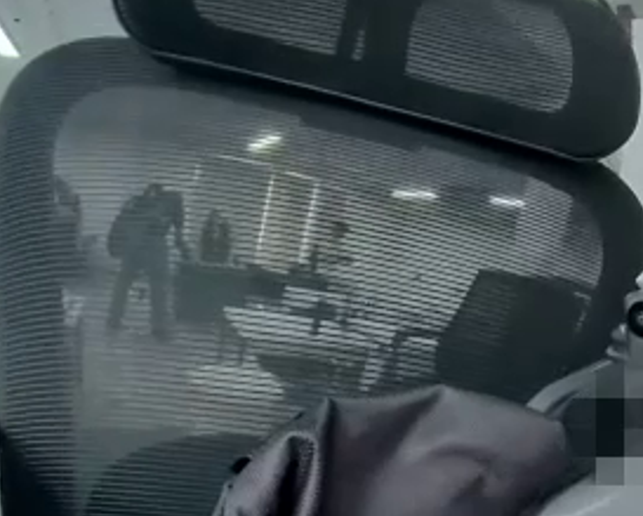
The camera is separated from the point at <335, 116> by 10.3 inches.
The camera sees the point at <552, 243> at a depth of 11.1 inches.
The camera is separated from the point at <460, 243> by 10.7 inches.
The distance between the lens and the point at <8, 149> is 7.6 inches.
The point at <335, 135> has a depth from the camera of 10.2 inches.
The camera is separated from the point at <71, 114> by 8.3 inches.
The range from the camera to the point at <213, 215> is 9.1 inches.
